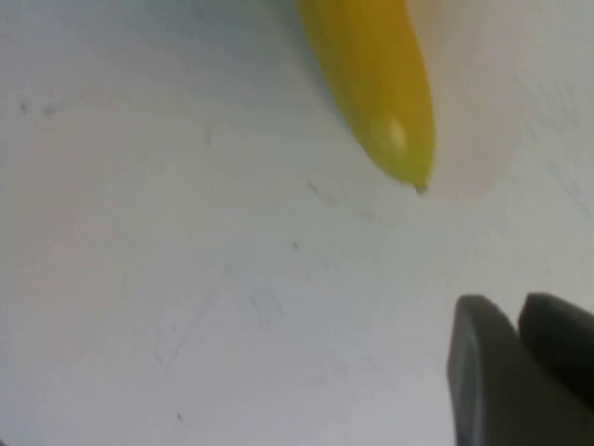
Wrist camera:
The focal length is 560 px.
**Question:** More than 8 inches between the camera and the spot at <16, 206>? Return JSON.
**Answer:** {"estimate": true}

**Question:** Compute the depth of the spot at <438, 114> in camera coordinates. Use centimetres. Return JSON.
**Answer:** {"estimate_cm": 23.3}

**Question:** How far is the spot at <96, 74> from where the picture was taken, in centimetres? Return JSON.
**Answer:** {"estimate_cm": 24.3}

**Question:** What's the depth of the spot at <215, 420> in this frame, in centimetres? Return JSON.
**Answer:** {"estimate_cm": 26.6}

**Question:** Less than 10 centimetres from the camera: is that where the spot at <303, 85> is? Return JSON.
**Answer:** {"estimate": false}

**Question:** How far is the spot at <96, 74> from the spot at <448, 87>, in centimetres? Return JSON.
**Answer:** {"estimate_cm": 14.8}

